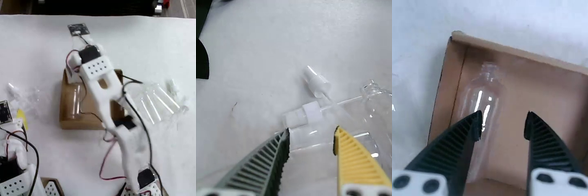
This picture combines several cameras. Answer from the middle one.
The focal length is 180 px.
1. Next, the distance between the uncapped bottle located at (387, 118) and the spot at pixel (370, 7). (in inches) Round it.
Approximately 9 in
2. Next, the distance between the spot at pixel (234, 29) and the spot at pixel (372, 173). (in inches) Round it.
Approximately 12 in
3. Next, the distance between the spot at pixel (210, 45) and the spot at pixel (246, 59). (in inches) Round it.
Approximately 3 in
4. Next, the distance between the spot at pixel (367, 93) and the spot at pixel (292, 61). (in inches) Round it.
Approximately 4 in
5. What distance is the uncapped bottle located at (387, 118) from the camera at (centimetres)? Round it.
Approximately 20 cm
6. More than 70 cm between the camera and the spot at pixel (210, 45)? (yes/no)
No
